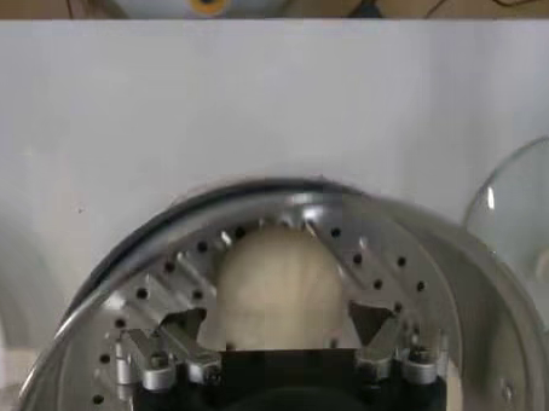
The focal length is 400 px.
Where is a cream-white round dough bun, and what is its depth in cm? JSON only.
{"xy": [281, 281], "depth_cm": 22.6}
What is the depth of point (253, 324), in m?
0.243
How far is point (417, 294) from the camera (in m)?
0.277
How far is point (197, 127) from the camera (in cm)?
37.2
